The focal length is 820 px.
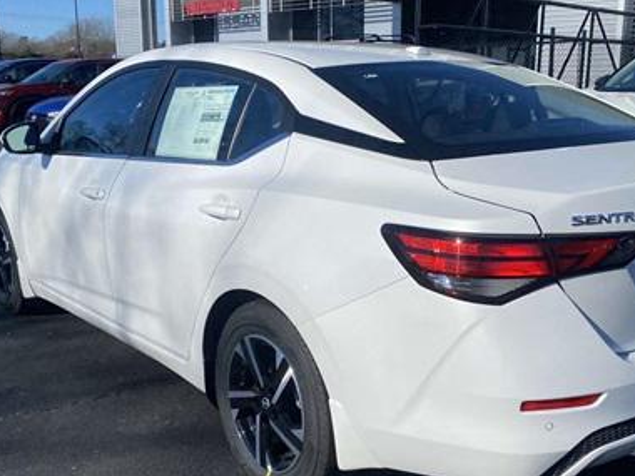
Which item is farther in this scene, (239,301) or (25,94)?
(25,94)

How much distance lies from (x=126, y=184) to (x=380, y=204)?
5.17ft

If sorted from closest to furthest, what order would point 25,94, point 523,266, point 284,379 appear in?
point 523,266, point 284,379, point 25,94

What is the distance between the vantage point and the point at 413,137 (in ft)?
8.81

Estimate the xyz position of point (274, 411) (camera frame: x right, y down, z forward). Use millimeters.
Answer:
(-150, 619, 2901)

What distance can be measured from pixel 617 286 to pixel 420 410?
674 millimetres

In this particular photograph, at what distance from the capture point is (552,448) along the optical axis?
2239 millimetres

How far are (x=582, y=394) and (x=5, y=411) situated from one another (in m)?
2.73

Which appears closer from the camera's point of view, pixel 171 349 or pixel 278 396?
pixel 278 396

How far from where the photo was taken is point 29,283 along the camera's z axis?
4736 mm

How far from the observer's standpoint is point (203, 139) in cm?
337

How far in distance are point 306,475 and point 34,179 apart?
2542 millimetres

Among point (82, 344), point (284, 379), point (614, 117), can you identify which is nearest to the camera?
point (284, 379)

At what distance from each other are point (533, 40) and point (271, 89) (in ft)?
42.4

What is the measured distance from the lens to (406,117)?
283cm

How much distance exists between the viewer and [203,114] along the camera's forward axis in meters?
3.43

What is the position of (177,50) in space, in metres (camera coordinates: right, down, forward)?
(-0.63, -0.85, 3.78)

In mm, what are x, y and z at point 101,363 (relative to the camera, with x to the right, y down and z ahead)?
(-1147, 668, 4400)

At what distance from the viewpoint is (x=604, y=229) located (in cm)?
228

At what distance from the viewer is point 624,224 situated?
2.32m

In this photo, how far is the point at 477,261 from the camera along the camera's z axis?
2.22 meters

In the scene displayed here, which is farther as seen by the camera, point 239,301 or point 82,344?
point 82,344

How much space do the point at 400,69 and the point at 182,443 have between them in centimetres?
179
